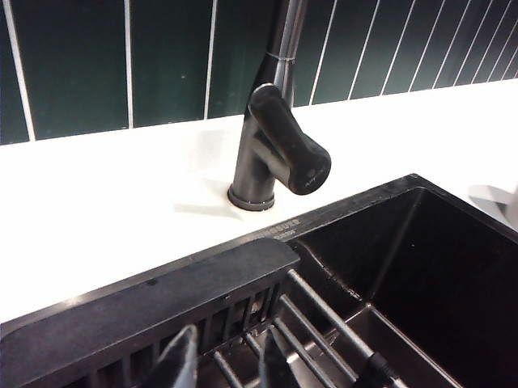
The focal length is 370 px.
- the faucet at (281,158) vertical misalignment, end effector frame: 3 cm down
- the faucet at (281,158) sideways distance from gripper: 2 cm to the right
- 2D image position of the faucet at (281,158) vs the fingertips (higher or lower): higher
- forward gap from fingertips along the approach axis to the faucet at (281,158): 20 cm
